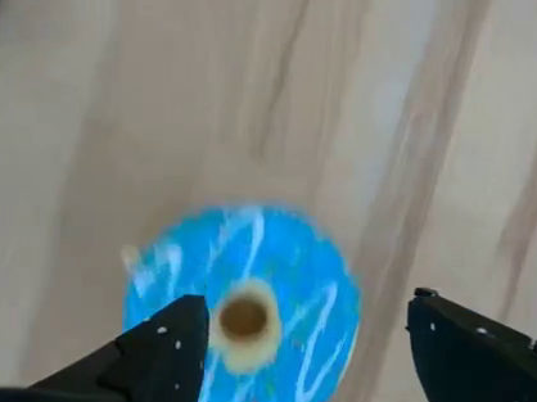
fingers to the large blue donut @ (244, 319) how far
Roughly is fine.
Close to 0.04 meters.
